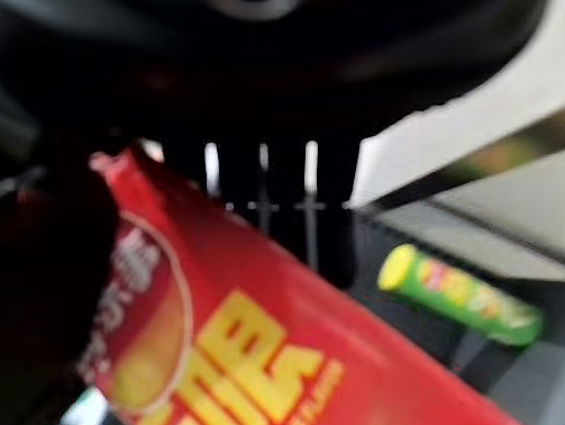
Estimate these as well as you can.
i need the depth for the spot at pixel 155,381 It's 0.073 meters away.
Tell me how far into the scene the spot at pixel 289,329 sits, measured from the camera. 0.074 meters or so.
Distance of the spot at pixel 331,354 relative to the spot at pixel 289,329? About 0.011 meters.
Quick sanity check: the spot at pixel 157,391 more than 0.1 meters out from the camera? No.
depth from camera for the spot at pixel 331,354 It's about 0.076 meters away.
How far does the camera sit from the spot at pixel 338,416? I'd estimate 0.074 meters.
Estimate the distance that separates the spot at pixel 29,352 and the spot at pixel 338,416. They're about 0.064 meters apart.
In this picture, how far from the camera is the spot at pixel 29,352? 0.063 meters from the camera.
